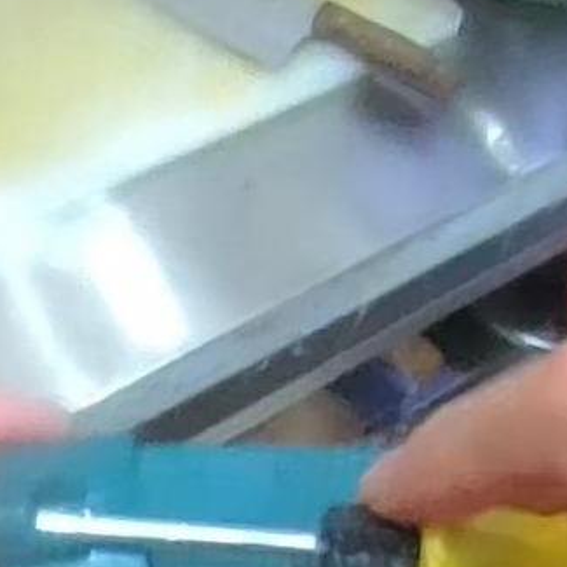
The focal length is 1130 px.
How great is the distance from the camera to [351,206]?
2.589 feet

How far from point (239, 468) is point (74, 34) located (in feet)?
2.269

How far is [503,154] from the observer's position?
2.631ft

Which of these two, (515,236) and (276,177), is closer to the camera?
(276,177)

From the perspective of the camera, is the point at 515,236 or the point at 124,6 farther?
the point at 515,236

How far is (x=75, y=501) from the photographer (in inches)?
6.93

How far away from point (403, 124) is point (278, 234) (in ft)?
0.387

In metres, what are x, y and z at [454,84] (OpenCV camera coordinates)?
(0.124, -0.144, 0.807)

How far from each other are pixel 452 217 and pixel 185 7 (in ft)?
0.860

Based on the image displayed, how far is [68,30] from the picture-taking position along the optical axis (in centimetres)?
83.4

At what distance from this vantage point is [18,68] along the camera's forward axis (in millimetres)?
814

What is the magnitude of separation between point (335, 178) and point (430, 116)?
0.080 m

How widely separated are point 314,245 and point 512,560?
61.5 centimetres

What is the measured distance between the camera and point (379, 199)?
2.587 feet

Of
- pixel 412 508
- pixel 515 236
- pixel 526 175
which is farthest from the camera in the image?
pixel 515 236

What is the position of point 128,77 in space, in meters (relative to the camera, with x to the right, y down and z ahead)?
(-0.113, -0.150, 0.817)

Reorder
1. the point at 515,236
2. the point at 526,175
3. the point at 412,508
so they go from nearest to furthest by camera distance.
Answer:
the point at 412,508 → the point at 526,175 → the point at 515,236

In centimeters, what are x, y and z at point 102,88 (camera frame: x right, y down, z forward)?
(-13.1, -14.2, 81.2)

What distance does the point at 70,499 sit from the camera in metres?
0.176

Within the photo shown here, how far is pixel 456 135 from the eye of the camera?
797 mm

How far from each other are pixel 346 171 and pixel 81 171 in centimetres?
18.5

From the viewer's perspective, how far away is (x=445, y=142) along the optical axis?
79.3 cm
